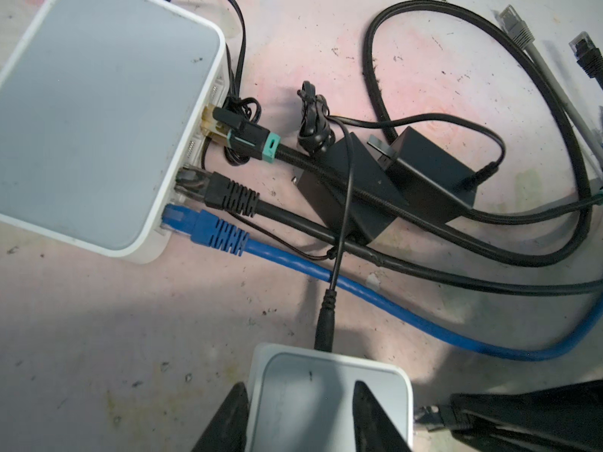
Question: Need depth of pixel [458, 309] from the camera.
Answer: approx. 15.5 centimeters

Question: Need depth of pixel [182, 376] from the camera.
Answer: approx. 10.3 centimeters

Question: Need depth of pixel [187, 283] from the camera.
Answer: approx. 11.6 centimeters

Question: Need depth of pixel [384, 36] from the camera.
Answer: approx. 22.0 centimeters

